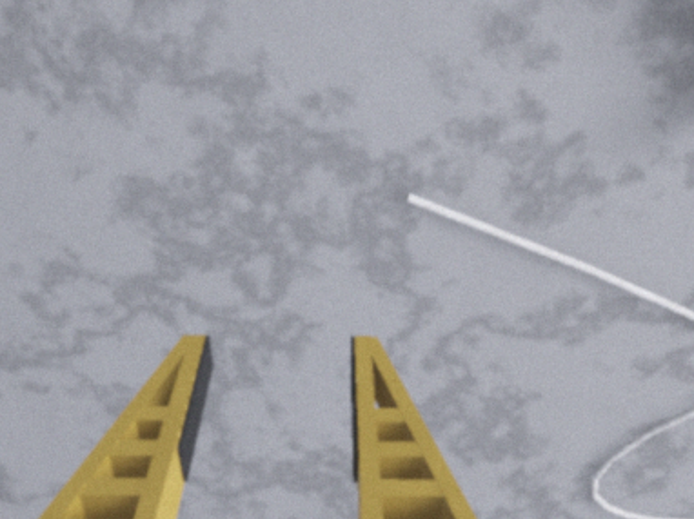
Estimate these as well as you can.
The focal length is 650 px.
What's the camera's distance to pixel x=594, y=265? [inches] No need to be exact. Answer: 11 inches.
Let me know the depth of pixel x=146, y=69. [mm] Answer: 232 millimeters.
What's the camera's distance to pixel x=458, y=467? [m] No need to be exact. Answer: 0.35 meters.
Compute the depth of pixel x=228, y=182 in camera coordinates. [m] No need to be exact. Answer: 0.26 meters.
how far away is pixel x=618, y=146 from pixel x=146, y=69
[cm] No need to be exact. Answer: 18 centimeters.
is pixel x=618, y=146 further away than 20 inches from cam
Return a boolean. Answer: False
